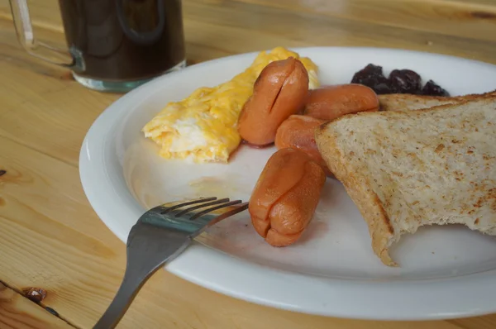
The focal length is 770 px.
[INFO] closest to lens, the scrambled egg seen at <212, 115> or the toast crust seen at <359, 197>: the toast crust
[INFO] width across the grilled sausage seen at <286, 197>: 3.1 centimeters
